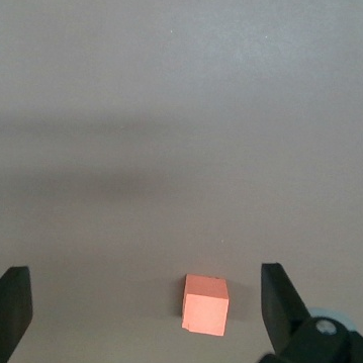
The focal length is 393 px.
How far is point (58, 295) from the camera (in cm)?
62.7
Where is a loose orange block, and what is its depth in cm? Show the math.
Location: (205, 303)
Endpoints: (183, 302), (228, 307)
Size in the image = sqrt((228 - 183)**2 + (307 - 302)**2) = 45 px
Real size ~ 6.6 cm
Distance from the camera = focal length * real size / size in the image = 393 * 6.6 / 45 = 57.6 cm
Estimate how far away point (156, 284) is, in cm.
62.0
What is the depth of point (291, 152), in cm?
58.5
